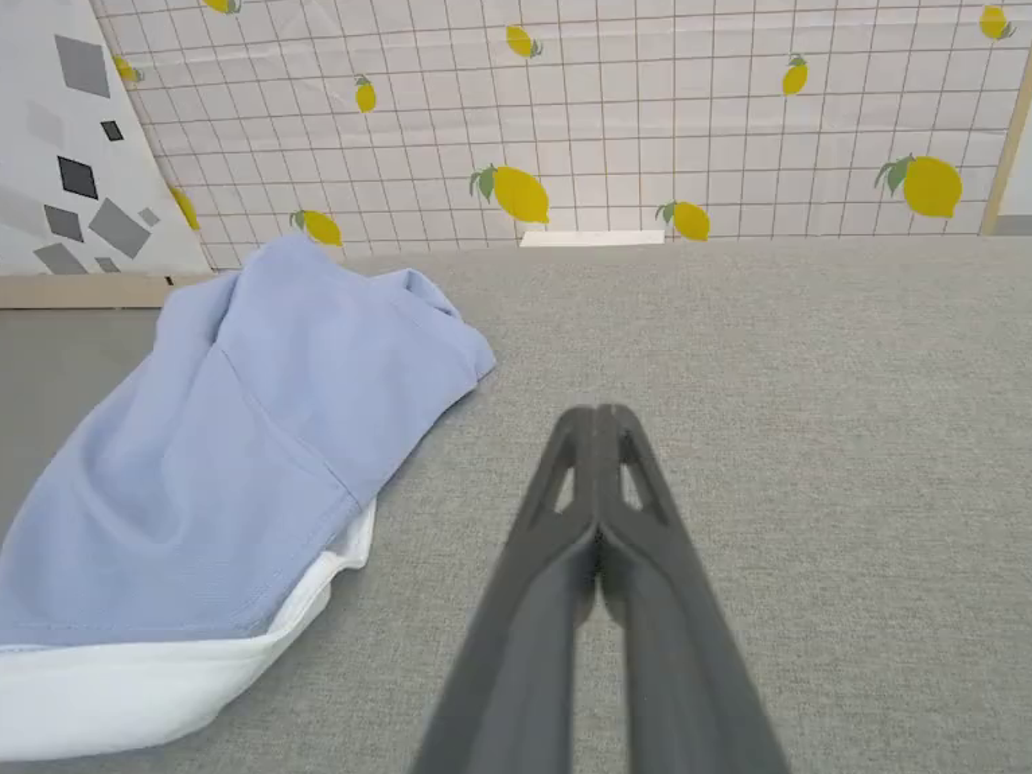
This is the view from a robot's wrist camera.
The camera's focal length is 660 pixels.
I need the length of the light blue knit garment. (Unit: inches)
10.0 inches.
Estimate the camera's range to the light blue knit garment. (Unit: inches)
9.5 inches.
